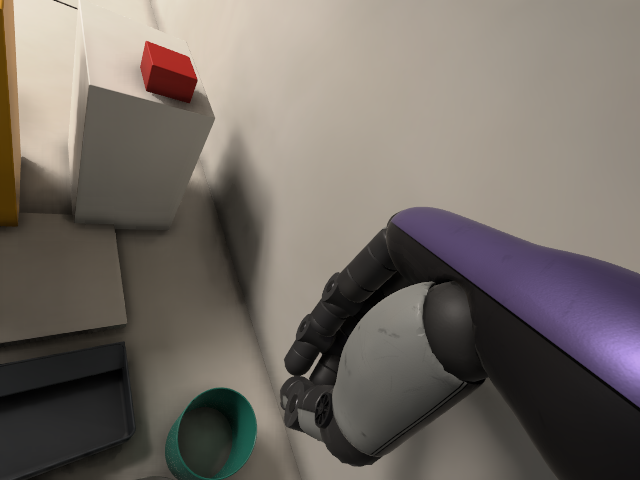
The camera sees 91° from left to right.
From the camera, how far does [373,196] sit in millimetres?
410

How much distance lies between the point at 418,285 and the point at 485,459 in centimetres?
28.7

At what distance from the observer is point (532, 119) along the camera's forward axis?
27.8 cm

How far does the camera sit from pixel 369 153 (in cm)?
41.5

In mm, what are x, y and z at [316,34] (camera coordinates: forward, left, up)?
(493, 5, 323)

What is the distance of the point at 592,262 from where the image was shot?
3.77 inches

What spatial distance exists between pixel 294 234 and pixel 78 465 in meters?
0.415

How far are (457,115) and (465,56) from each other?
0.192 feet

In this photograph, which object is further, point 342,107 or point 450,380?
point 342,107

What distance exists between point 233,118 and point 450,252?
2.231 feet

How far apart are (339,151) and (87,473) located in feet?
1.742

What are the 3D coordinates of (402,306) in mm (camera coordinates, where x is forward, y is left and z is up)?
(129, -34, -27)

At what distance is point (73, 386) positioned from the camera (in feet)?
1.413

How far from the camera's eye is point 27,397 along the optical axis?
15.75 inches

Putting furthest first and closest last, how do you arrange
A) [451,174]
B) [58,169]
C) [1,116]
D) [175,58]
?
1. [58,169]
2. [175,58]
3. [1,116]
4. [451,174]

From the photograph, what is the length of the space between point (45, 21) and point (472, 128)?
3.681 feet

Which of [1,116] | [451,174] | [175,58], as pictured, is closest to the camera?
[451,174]

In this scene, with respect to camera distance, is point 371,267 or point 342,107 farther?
point 342,107

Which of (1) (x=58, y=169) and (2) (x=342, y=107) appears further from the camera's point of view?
(1) (x=58, y=169)

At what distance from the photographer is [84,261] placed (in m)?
0.521

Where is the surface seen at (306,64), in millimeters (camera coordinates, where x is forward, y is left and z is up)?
(512, 22, 286)

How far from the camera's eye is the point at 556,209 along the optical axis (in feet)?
0.870

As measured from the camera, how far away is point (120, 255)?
57.5 cm
